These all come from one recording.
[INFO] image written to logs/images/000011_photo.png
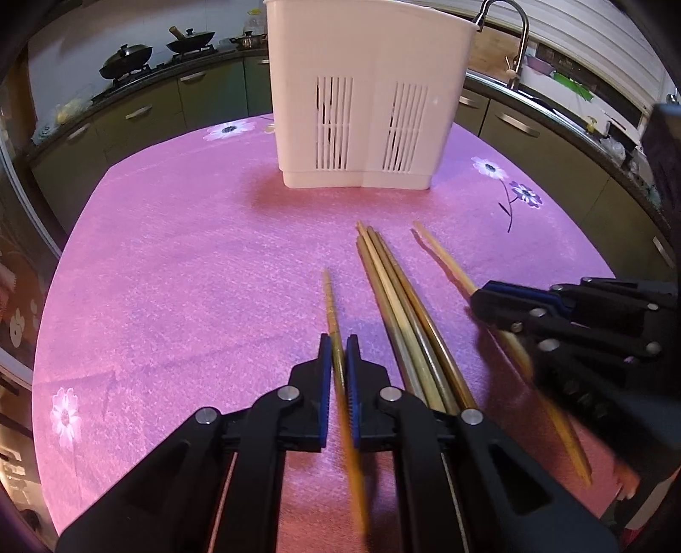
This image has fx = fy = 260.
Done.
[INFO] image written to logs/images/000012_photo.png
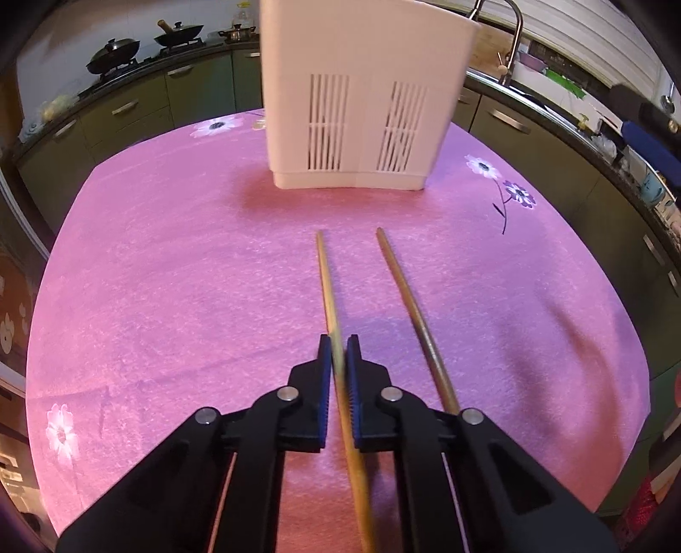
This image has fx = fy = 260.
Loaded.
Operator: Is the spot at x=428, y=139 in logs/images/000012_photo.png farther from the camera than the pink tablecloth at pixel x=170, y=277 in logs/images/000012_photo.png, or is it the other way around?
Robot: The spot at x=428, y=139 in logs/images/000012_photo.png
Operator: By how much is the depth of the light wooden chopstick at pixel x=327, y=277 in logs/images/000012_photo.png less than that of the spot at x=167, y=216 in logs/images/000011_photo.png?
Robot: 3.5 cm
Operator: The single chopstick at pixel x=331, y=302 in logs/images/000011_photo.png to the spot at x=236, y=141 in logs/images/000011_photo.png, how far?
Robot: Approx. 25.5 cm
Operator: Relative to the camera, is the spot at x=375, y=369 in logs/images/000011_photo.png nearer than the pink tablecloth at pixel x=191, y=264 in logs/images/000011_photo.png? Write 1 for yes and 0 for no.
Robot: 1
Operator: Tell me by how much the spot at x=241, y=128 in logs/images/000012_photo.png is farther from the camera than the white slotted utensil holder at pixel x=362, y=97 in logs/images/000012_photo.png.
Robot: Approx. 13.7 cm
